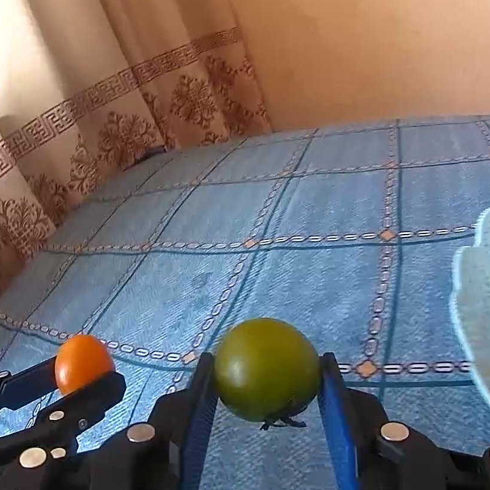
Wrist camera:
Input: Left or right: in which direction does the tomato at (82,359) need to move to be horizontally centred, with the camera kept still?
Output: right
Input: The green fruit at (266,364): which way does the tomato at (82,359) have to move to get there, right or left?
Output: right
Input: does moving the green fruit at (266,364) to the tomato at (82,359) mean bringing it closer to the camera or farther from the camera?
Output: farther
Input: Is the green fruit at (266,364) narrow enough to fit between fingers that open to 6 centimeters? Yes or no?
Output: yes
